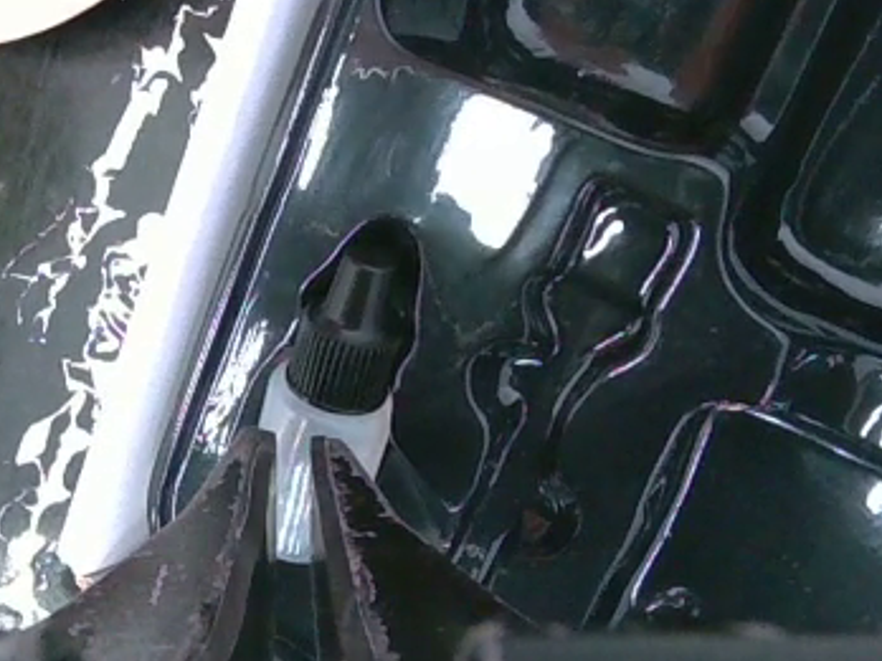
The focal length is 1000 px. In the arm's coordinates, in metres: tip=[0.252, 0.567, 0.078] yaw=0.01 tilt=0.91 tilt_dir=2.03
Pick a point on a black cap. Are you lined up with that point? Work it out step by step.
Black cap: at (340, 368)
Going straight down, the gripper lands at: (287, 451)
Offset right in the image ≈ 0.007 m
Offset up in the image ≈ 0.013 m
Image right, in the arm's axes = (cos(yaw), sin(yaw)) = (cos(0.01), sin(0.01)) = (1.000, 0.010)
Image up, in the arm's axes = (-sin(yaw), cos(yaw)) = (-0.010, 1.000)
Move = offset right × image right + offset up × image up = 0.007 × (1.000, 0.010) + 0.013 × (-0.010, 1.000) = (0.007, 0.013) m
New position = tip + move = (0.252, 0.567) + (0.007, 0.013) = (0.259, 0.580) m
Length of the move = √(0.007² + 0.013²) = 0.015 m
Lined up (within 0.02 m)? 0.015 < 0.02, so yes
